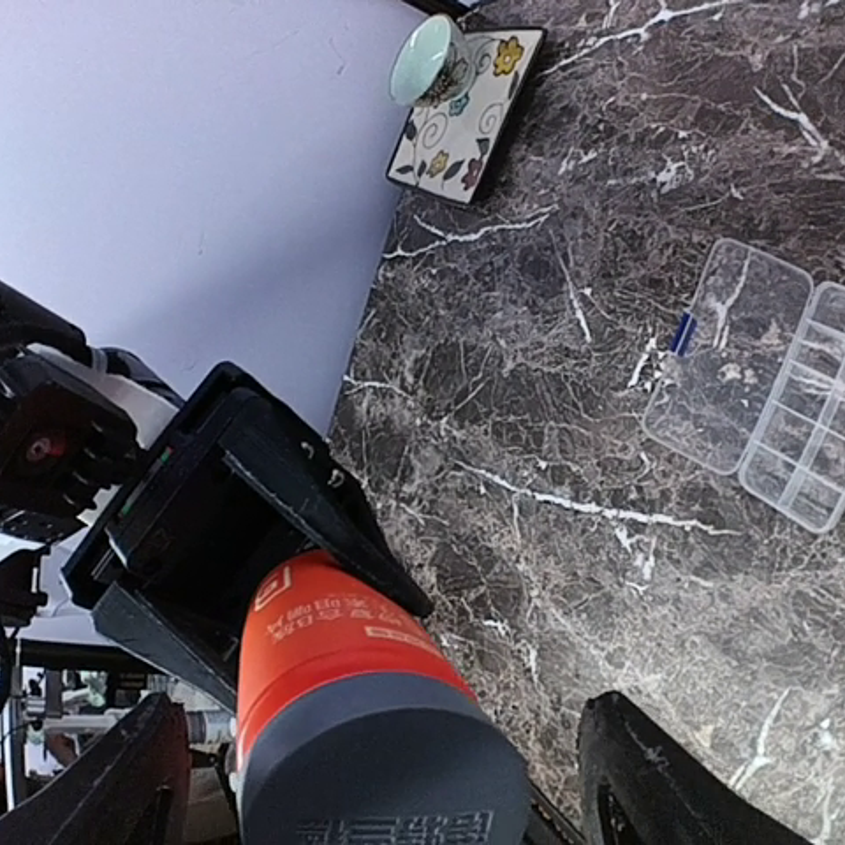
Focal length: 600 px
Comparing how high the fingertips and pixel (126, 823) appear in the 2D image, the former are higher.
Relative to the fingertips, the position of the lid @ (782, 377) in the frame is higher.
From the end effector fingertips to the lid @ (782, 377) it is 12.6 in.
